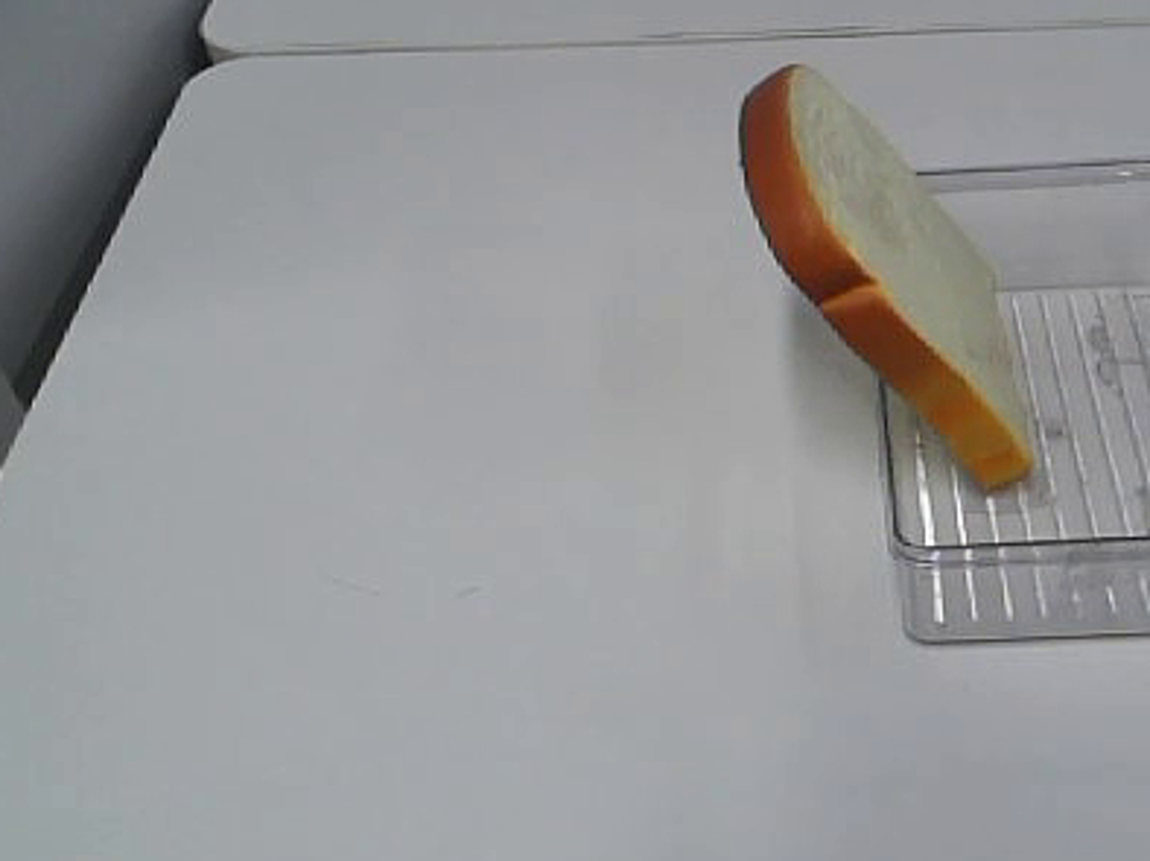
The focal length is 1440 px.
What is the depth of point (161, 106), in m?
0.709
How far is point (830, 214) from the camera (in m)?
0.423
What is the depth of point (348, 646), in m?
0.462
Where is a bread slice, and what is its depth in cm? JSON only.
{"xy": [850, 217], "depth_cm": 43.5}
